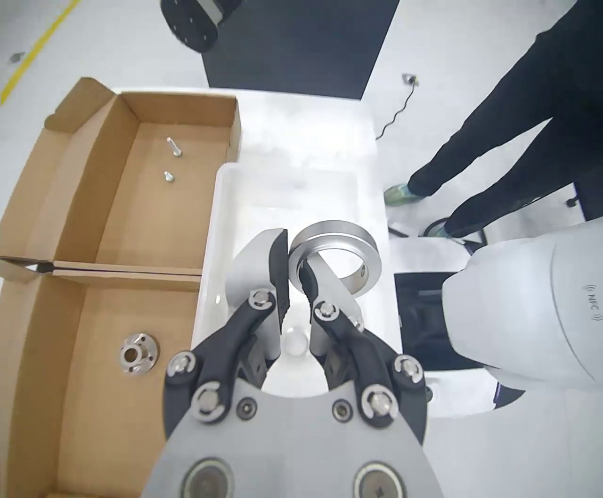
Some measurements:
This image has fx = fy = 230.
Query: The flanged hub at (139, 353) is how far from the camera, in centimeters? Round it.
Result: The range from the camera to the flanged hub at (139, 353) is 30 centimetres.
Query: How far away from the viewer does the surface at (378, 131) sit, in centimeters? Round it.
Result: The distance from the camera to the surface at (378, 131) is 143 centimetres.
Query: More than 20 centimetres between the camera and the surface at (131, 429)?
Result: yep
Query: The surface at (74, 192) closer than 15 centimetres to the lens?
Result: nope
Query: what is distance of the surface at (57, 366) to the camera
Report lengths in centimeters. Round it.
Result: The z-distance from the camera to the surface at (57, 366) is 29 centimetres.
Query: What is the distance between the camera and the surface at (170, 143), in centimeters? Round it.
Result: Relative to the camera, the surface at (170, 143) sits at a depth of 40 centimetres.
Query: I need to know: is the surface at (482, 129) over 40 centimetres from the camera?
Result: yep
